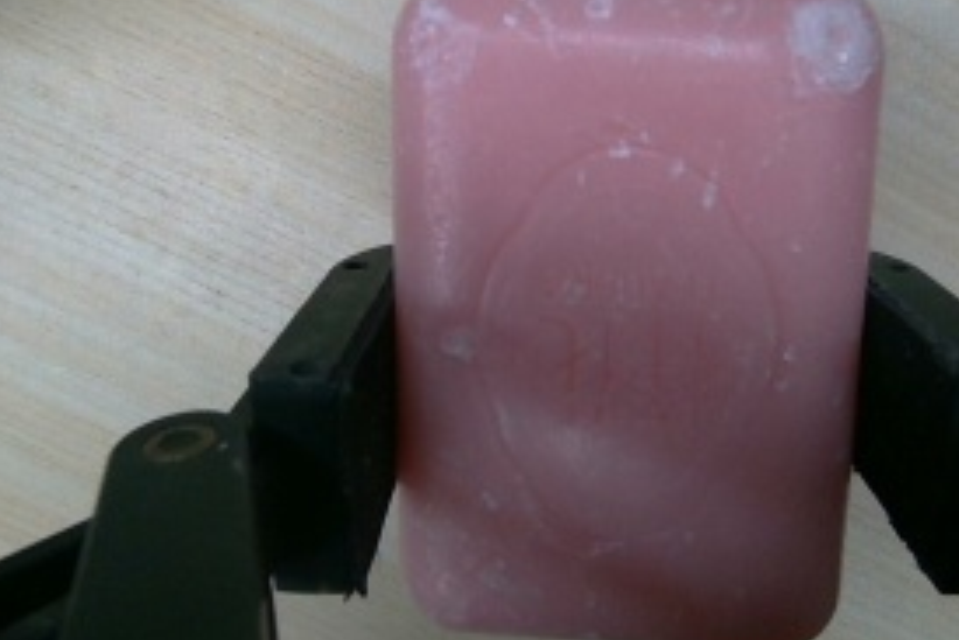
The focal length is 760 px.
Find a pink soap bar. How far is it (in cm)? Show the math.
Location: (638, 113)
Edge pixels: (400, 314), (859, 314)
Size in pixels = 859 − 400 = 459 px
Actual size ≈ 4.9 cm
Distance from the camera = focal length × actual size / size in pixels = 760 × 4.9 / 459 = 8.1 cm
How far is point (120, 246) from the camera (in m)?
0.139
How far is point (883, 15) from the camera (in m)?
0.124
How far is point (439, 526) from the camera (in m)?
0.086
